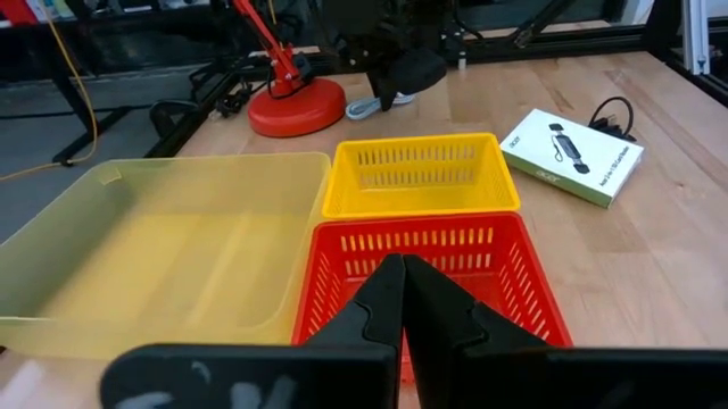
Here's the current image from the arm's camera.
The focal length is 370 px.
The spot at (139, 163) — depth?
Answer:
14.8 inches.
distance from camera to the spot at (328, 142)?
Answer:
19.2 inches.
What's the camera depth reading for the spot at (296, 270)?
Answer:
10.0 inches.
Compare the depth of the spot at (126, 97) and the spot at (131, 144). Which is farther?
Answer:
The spot at (126, 97).
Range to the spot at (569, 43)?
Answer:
24.3 inches.
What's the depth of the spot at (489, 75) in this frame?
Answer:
23.5 inches.
